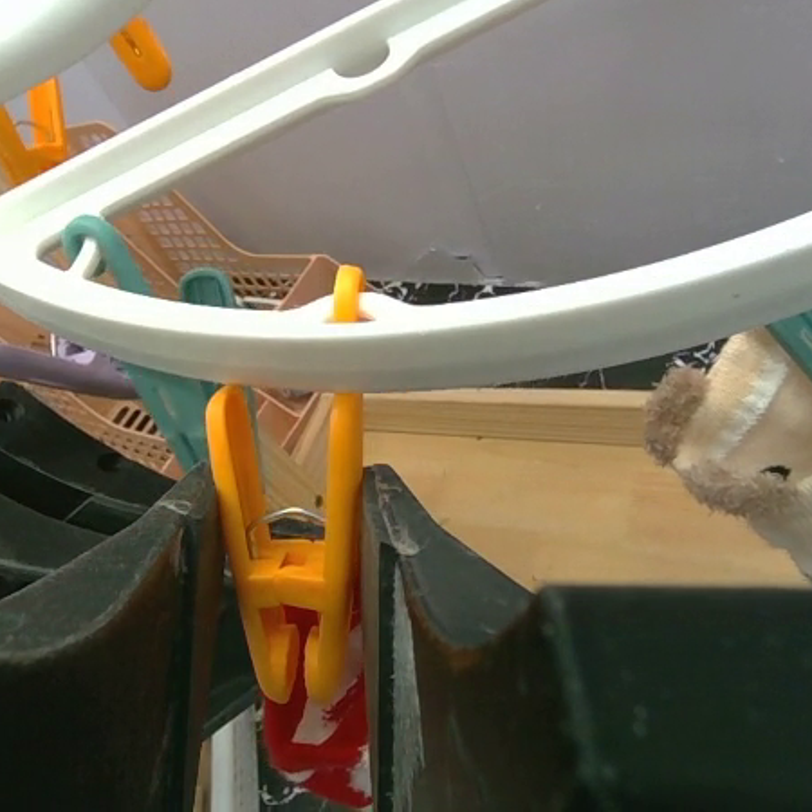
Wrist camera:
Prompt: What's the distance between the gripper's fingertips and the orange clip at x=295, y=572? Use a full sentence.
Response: Right now, the orange clip at x=295, y=572 is 0.8 inches from the gripper tips.

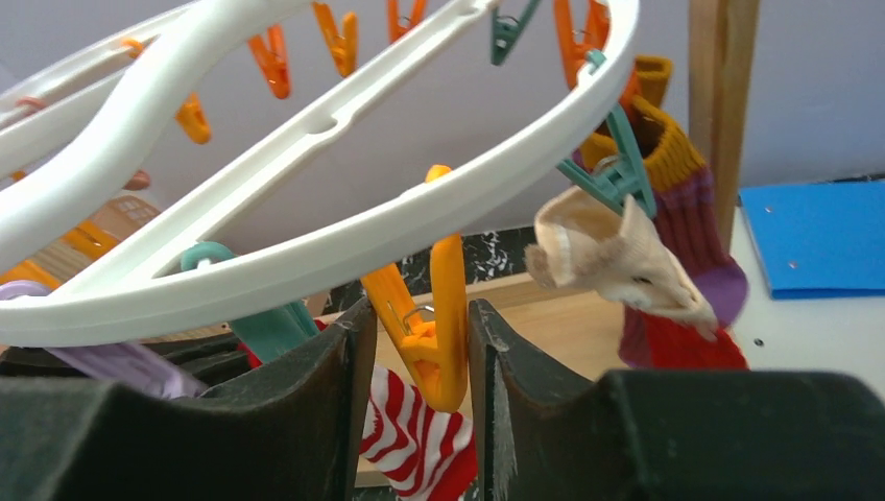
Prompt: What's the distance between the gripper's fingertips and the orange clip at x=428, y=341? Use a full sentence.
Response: Right now, the orange clip at x=428, y=341 is 0.6 inches from the gripper tips.

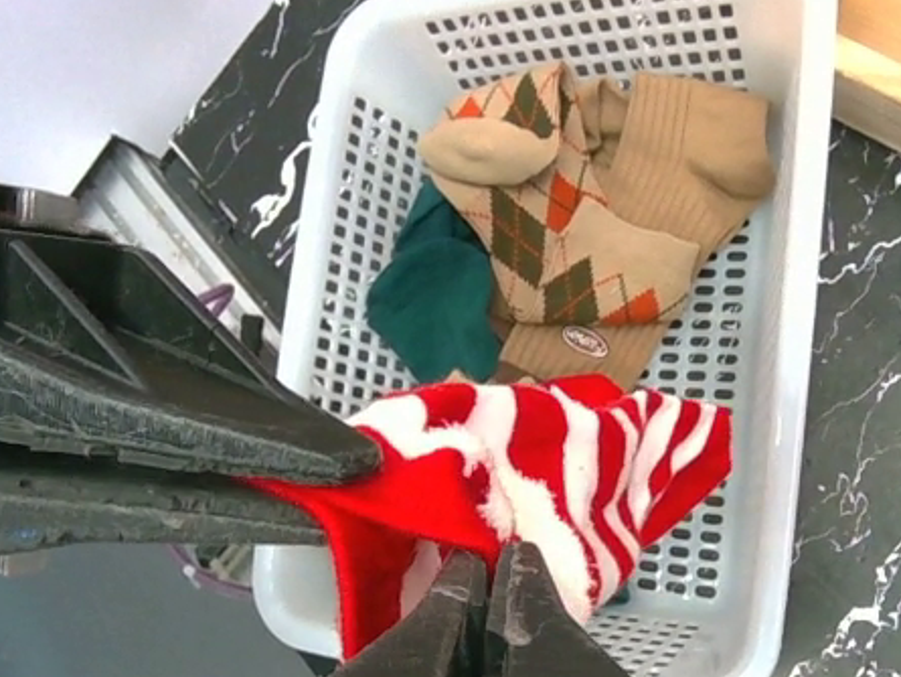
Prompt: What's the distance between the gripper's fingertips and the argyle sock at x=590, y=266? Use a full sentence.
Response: Right now, the argyle sock at x=590, y=266 is 13.4 inches from the gripper tips.

